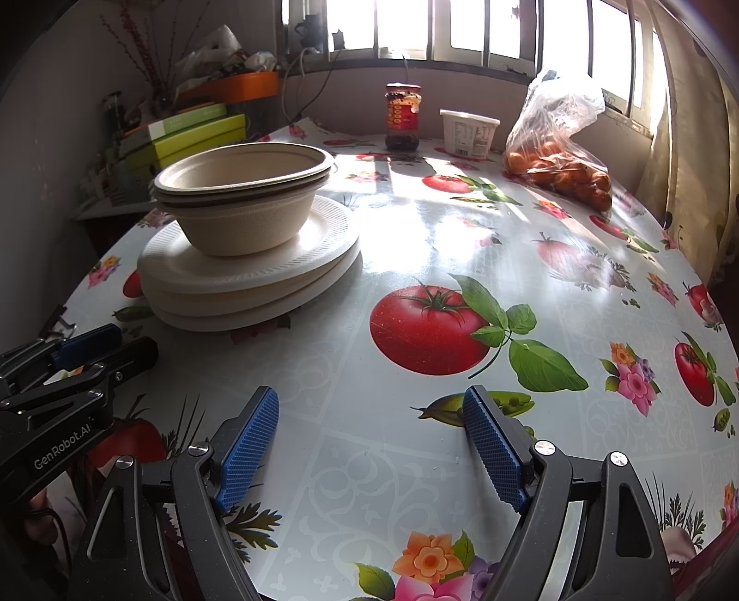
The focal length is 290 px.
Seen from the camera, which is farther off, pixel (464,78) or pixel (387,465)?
It's pixel (464,78).

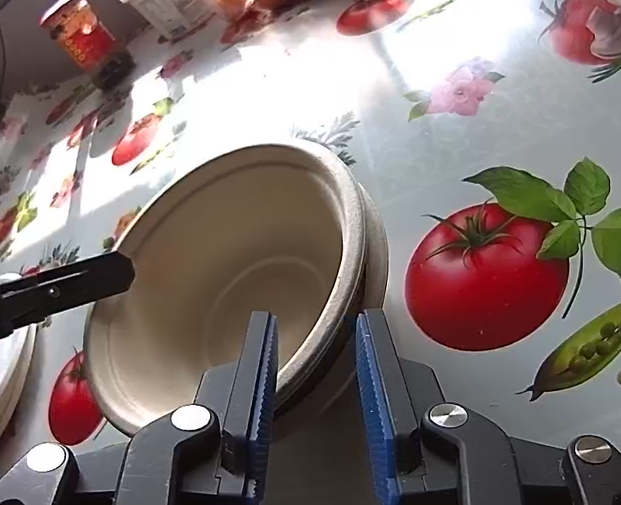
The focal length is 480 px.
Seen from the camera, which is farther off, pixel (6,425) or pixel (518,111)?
It's pixel (6,425).

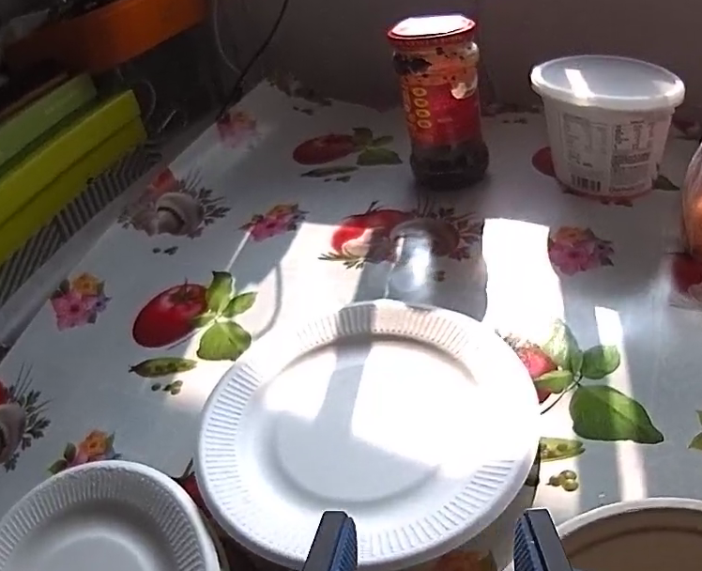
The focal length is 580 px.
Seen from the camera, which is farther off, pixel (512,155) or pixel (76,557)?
It's pixel (512,155).

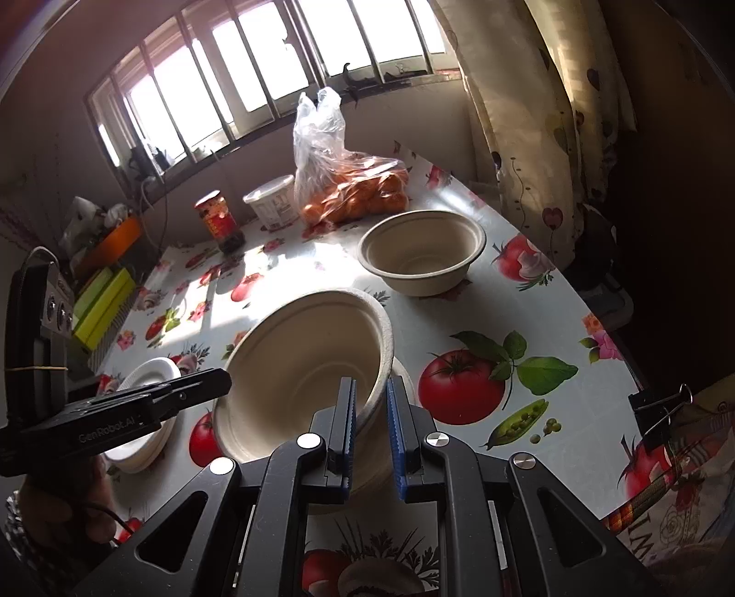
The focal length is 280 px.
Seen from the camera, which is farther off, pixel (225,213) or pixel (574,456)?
It's pixel (225,213).

